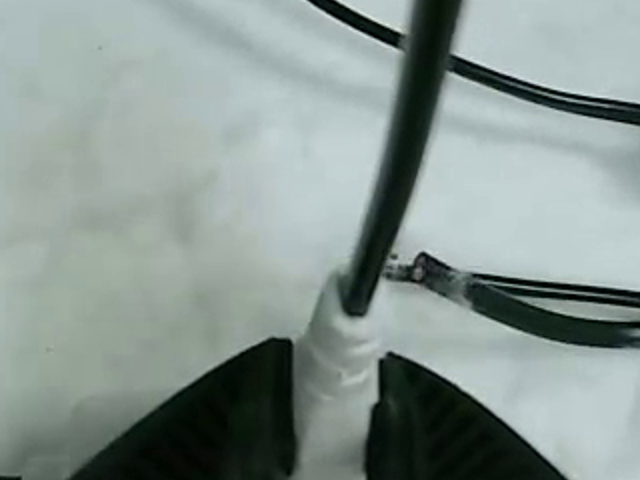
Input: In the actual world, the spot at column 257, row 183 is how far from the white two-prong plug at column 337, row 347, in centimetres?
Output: 8.8 centimetres
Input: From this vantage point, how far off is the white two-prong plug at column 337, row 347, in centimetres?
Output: 12.4 centimetres
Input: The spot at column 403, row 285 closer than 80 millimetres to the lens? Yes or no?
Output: no
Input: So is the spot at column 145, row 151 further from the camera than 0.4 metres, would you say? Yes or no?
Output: no
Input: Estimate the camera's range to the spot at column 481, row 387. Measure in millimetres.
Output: 174 millimetres
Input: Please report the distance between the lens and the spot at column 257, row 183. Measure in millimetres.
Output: 206 millimetres
